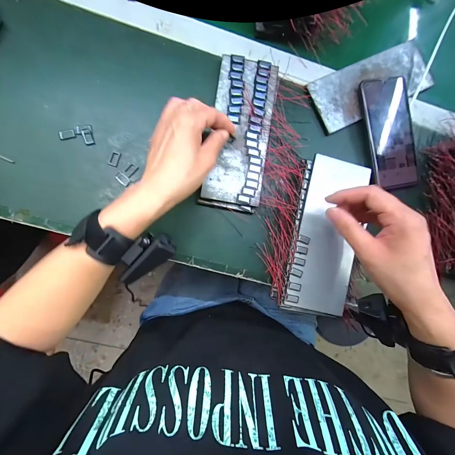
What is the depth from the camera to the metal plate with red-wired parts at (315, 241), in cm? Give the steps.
Opposite edges: (327, 155), (295, 311)
Physical size across the line of sight ≈ 21.2 cm
Apparent size = √((327 - 295)² + (311 - 155)²) = 159 px
Focal length ≈ 240 px
Depth = focal length · physical size / apparent size = 240 · 21.2 / 159 = 32.0 cm
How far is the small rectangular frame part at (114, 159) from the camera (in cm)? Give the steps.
Opposite edges: (117, 152), (112, 166)
Physical size across the line of sight ≈ 2.1 cm
Apparent size = √((117 - 112)² + (166 - 152)²) = 15 px
Depth = focal length · physical size / apparent size = 240 · 2.1 / 15 = 33.6 cm
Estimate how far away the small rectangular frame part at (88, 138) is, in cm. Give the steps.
Opposite edges: (85, 129), (89, 145)
Physical size across the line of sight ≈ 2.3 cm
Apparent size = √((89 - 85)² + (145 - 129)²) = 16 px
Depth = focal length · physical size / apparent size = 240 · 2.3 / 16 = 34.5 cm
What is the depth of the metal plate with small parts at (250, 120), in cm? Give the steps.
Opposite edges: (252, 60), (228, 209)
Physical size across the line of sight ≈ 21.1 cm
Apparent size = √((252 - 228)² + (209 - 60)²) = 151 px
Depth = focal length · physical size / apparent size = 240 · 21.1 / 151 = 33.5 cm
